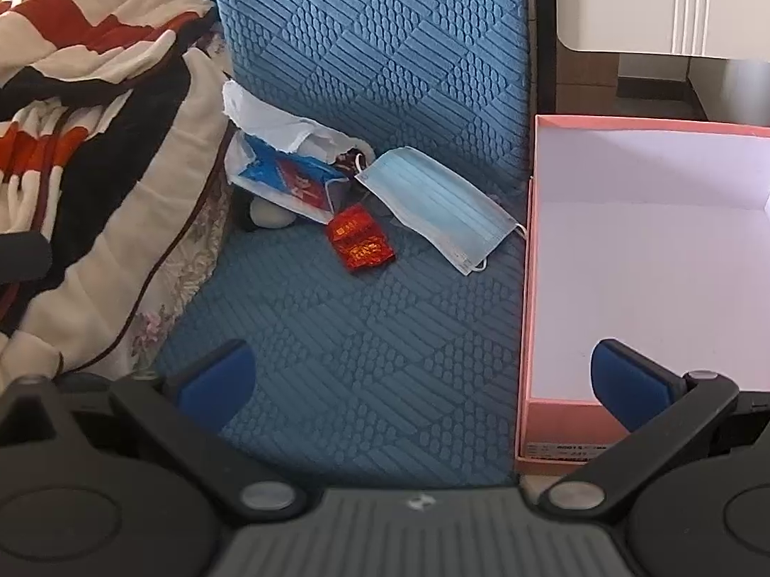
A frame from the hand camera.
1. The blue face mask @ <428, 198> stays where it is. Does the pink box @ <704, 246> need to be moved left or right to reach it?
left
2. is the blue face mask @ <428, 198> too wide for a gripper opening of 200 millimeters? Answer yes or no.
no
